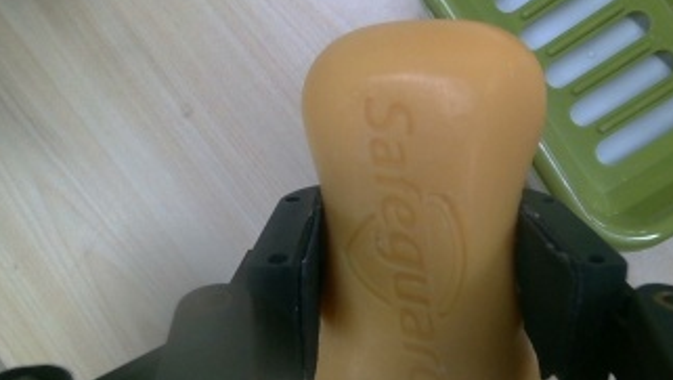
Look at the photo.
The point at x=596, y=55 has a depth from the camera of 165 millimeters.
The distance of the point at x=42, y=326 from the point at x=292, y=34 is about 182 millimeters.
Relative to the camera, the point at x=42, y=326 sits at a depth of 227 millimeters.
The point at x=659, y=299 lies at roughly 62 millimeters from the camera.
